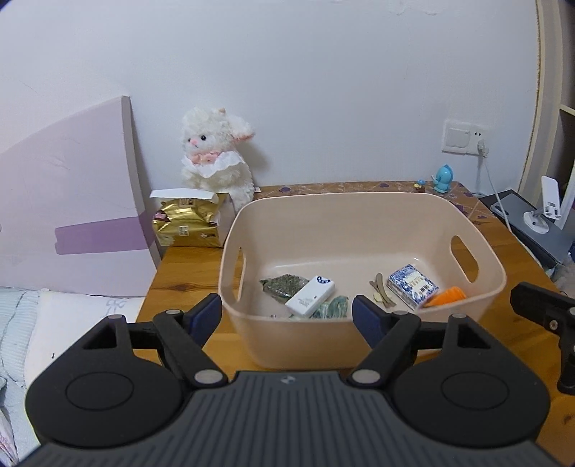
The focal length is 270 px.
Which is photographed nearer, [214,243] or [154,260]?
[214,243]

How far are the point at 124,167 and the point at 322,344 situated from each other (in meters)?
0.579

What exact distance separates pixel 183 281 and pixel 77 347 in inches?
14.38

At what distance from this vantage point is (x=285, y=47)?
480 mm

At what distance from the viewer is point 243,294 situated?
0.313 meters

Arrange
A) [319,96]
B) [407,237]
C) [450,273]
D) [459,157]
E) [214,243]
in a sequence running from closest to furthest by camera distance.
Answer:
[450,273], [407,237], [214,243], [319,96], [459,157]

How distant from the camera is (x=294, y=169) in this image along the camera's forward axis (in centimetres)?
65.3

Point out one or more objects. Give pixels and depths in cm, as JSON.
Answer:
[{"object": "blue logo", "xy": [323, 280], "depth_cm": 33.8}, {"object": "leaning purple board", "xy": [68, 215], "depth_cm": 56.9}, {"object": "beige bin", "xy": [359, 199], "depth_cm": 36.4}, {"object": "greenish cloth", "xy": [332, 309], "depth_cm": 30.2}, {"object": "white plush rabbit", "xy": [213, 158], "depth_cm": 50.8}, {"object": "green patterned pouch", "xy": [283, 285], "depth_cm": 35.8}]

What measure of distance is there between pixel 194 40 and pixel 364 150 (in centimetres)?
48.4

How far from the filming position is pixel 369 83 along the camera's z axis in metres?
0.530

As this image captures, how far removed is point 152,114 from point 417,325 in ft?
2.201

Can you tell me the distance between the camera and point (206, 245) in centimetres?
47.7

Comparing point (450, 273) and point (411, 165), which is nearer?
point (450, 273)

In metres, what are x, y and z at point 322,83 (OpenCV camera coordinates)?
(0.076, -0.334, 0.532)

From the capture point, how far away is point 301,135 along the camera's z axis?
0.603 metres

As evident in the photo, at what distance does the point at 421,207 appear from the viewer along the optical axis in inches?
14.39

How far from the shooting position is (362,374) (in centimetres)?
6.1

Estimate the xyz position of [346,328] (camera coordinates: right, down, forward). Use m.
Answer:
(0.046, 0.076, 0.202)
